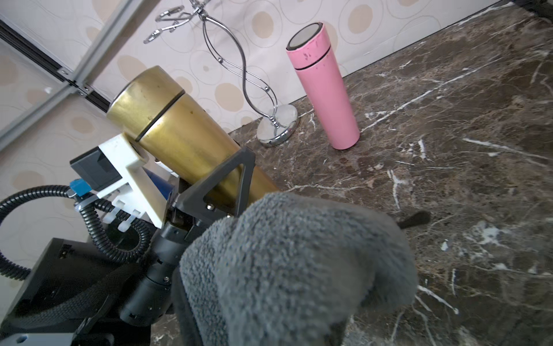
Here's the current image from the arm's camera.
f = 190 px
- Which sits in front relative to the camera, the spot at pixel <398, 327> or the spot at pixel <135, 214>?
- the spot at pixel <135, 214>
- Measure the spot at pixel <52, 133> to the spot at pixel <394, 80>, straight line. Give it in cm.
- 100.4 centimeters
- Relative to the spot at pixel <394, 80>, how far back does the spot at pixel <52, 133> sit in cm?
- 17.1 centimeters
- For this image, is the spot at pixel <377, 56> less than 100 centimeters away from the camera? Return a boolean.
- true
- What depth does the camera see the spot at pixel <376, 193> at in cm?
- 32.9 centimeters
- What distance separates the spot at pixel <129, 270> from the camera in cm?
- 18.5 centimeters
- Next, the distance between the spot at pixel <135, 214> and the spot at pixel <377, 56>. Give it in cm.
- 63.8 centimeters
